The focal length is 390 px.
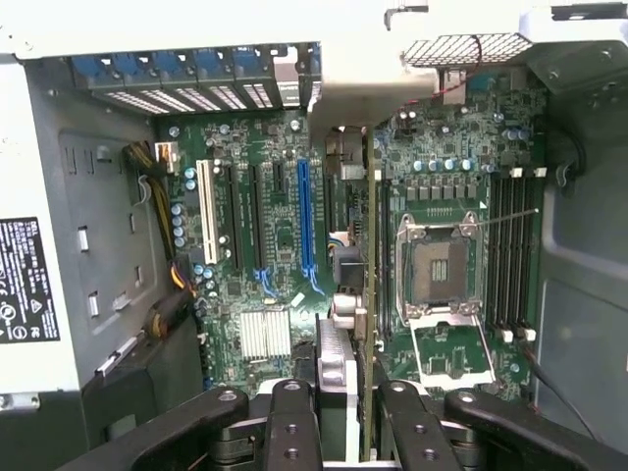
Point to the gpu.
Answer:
(371, 254)

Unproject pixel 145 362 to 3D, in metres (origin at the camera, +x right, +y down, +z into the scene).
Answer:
(-0.104, 0.076, 0.239)

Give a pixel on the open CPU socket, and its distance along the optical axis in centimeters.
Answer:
(438, 270), 34.4 centimeters

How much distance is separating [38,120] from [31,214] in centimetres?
4.5

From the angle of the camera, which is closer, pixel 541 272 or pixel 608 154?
pixel 608 154

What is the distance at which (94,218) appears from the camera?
228mm

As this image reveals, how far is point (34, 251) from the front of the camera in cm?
18.9

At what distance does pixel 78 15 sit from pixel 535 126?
0.33 m

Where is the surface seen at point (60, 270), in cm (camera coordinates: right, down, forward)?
(-12.7, 1.5, 19.3)

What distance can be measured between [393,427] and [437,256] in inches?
10.73

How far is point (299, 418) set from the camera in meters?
0.09

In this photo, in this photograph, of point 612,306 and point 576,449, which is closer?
point 576,449

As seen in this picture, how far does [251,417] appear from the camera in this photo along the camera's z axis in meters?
0.10

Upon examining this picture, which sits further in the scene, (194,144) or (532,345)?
(532,345)

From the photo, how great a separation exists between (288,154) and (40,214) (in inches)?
7.33

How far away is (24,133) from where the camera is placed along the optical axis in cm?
18.0

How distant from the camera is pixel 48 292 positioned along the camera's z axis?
0.19 m

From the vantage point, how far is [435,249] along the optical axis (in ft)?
1.11

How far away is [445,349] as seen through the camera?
359 mm
